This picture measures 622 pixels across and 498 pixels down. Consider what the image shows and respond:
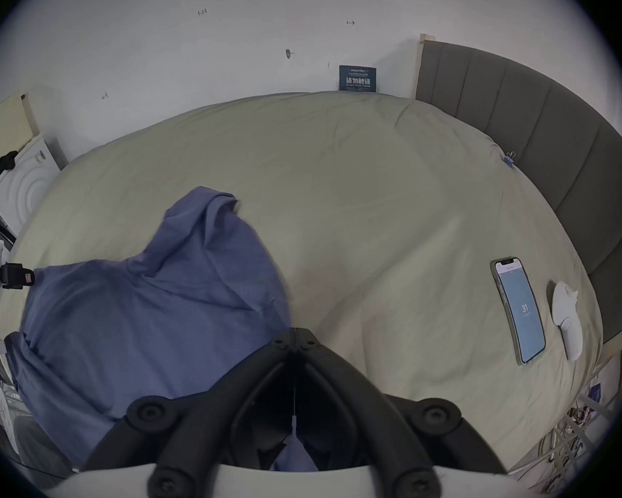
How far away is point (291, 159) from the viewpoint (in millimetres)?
329

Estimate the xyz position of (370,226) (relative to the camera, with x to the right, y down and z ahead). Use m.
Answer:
(0.072, -0.027, 0.241)

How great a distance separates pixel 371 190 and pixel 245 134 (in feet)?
1.038

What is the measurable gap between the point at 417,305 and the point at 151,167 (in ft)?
1.826

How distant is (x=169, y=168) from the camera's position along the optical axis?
0.338 meters

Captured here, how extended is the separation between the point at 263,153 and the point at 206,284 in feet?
0.871

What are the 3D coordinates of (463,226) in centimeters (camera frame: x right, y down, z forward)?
(21.4, -2.9, 23.9)

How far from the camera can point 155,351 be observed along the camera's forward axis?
0.147 meters

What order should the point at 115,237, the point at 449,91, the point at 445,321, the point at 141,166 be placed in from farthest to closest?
the point at 449,91, the point at 141,166, the point at 115,237, the point at 445,321

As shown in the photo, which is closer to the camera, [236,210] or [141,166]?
[236,210]

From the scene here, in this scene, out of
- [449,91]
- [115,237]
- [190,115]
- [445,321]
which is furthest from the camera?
[190,115]

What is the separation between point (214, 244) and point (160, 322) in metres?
0.103

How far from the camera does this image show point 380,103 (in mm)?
555

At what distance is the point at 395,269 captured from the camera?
208 mm

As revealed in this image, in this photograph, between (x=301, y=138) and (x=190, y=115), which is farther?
(x=190, y=115)

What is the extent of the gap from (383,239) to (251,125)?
430 mm

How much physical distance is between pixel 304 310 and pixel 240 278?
0.216 ft

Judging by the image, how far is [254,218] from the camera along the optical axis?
25.1cm

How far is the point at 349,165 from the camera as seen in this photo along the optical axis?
31.5cm

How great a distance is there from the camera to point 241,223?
222 mm

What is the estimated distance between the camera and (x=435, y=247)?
22.2 centimetres

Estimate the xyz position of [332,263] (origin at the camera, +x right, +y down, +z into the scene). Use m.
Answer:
(0.023, 0.015, 0.215)

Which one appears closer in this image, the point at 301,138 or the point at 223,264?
the point at 223,264
